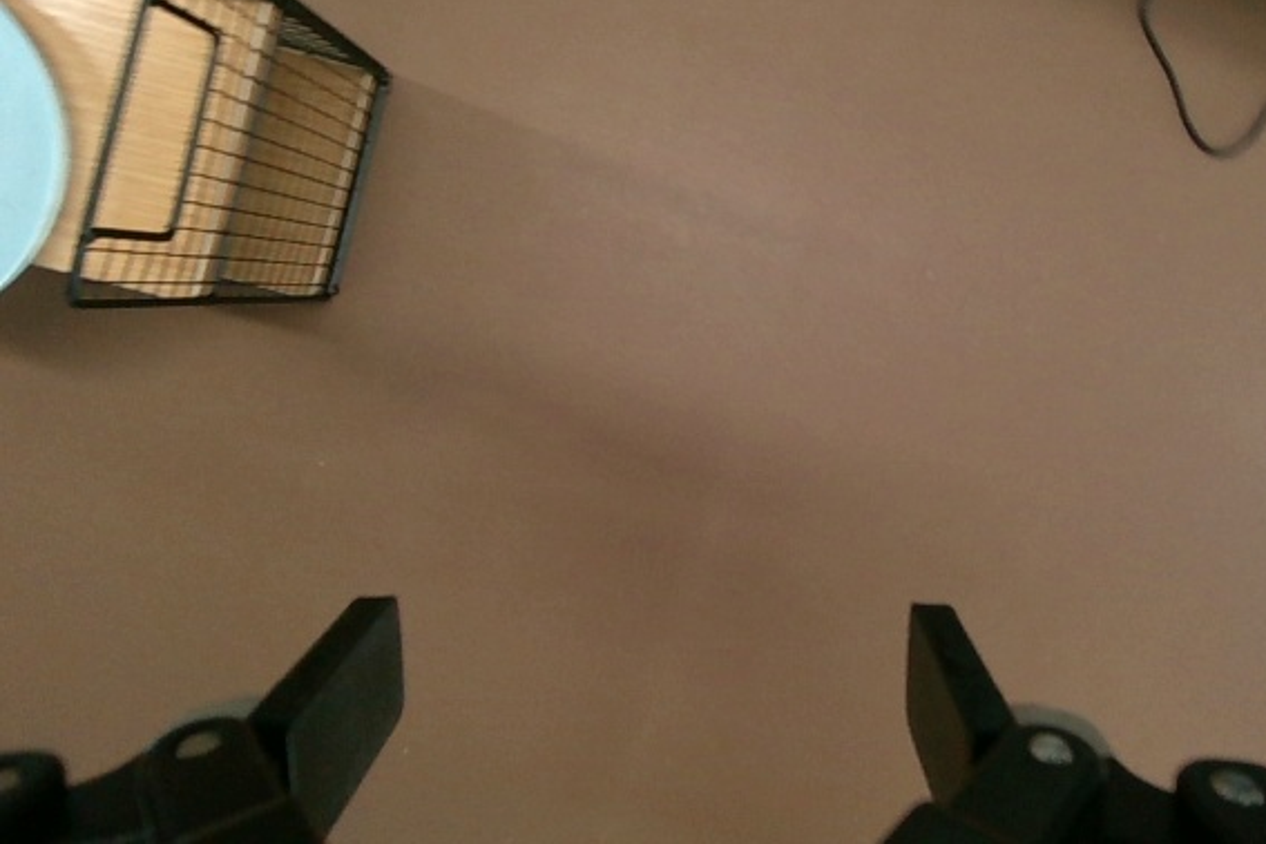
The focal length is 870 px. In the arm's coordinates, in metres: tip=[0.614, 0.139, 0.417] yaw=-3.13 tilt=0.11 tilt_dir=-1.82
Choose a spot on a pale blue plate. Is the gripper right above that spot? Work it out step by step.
Pale blue plate: pixel (32, 112)
Going straight down, the gripper lands at: (680, 397)
Gap right in the image ≈ -0.297 m
Gap up in the image ≈ 0.154 m
Image right, in the arm's axes = (cos(yaw), sin(yaw)) = (cos(-3.13), sin(-3.13)) = (-1.000, -0.012)
Image up, in the arm's axes = (-sin(yaw), cos(yaw)) = (0.012, -1.000)
Move = gap right * image right + gap up * image up = -0.297 * (-1.000, -0.012) + 0.154 * (0.012, -1.000) = (0.299, -0.150) m
Target = tip + move = (0.614, 0.139) + (0.299, -0.150) = (0.913, -0.011) m
Distance to move = sqrt(0.299^2 + (-0.150)^2) = 0.335 m
Lined up (within 0.02 m)? 0.335 >= 0.02, so no
